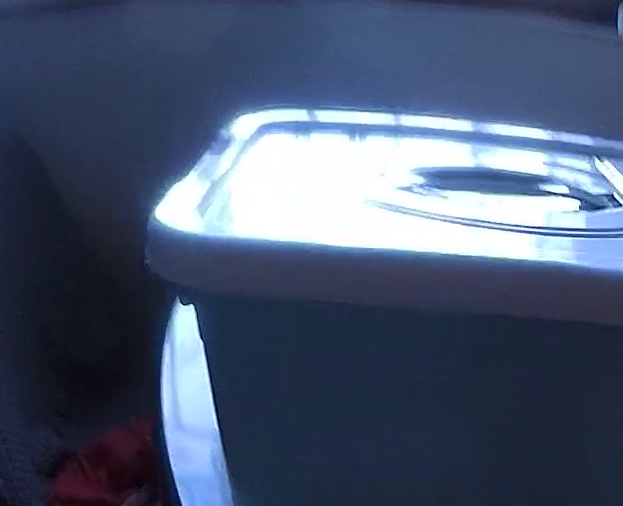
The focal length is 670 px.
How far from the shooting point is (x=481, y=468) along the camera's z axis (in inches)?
11.90

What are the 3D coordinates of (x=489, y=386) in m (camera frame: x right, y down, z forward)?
(0.075, 0.055, 0.273)

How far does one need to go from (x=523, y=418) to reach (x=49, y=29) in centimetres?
93.7

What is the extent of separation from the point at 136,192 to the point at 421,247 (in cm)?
87.9

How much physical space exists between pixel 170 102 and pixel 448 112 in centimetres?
41.4

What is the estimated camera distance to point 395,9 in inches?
36.88

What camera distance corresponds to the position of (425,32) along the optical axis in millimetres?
945

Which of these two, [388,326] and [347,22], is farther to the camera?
[347,22]

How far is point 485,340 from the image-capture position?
26.1cm

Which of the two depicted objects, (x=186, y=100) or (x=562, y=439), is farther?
(x=186, y=100)

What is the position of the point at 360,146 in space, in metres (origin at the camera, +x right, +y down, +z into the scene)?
(0.030, -0.065, 0.412)

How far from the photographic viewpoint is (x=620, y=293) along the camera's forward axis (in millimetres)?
237

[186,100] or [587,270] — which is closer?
[587,270]

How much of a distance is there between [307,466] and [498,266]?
139 mm

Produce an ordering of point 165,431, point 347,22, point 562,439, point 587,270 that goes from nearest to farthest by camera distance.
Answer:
point 587,270 < point 562,439 < point 165,431 < point 347,22

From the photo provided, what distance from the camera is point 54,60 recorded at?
38.48 inches

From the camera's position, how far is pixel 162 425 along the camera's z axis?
45.6 cm

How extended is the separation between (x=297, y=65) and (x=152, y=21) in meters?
0.224

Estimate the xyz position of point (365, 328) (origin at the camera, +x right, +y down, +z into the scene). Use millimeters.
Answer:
(21, 29, 263)

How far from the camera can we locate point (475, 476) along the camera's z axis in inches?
12.04

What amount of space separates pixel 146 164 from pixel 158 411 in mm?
640

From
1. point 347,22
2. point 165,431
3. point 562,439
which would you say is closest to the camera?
point 562,439

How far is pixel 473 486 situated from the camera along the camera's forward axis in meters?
0.309
